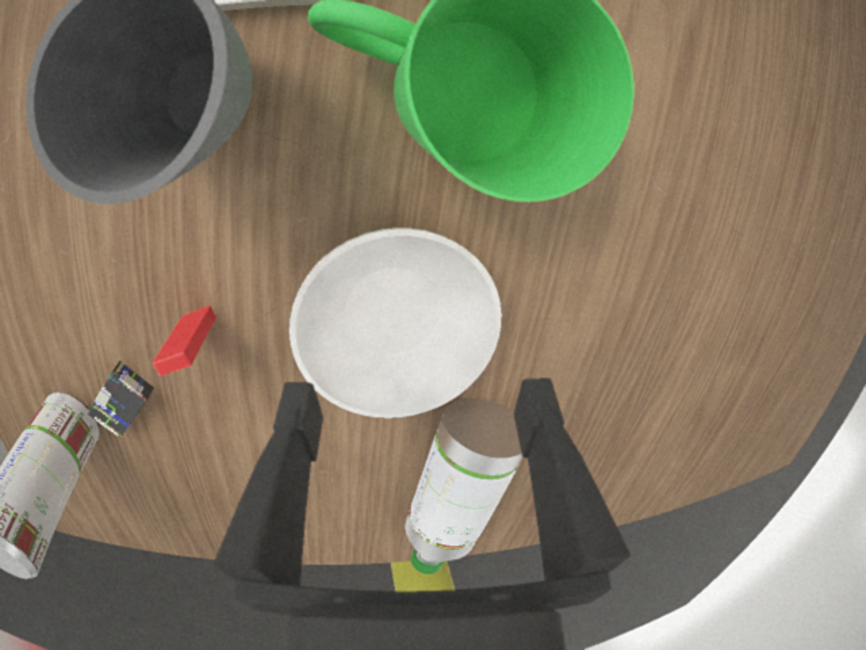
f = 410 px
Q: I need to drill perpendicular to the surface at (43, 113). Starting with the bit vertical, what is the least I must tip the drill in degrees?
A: 89
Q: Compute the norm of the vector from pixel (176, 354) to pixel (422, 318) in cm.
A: 14.1
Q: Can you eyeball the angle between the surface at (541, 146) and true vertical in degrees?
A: 4
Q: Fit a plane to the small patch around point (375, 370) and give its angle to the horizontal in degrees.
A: 30
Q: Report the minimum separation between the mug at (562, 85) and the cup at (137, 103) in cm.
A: 2.6
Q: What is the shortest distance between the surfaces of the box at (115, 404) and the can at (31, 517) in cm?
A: 0.7
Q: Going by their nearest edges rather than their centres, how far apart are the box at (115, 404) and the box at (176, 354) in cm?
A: 5.8
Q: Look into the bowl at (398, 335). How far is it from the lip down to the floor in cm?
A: 2.7
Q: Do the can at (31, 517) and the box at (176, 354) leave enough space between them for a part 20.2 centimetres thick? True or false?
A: False
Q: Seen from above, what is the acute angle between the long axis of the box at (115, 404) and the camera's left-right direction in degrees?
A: 39
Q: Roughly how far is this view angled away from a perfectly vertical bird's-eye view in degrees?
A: 31
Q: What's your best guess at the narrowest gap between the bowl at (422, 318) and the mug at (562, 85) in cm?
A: 3.4
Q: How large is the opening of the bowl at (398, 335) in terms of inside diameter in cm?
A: 10.9
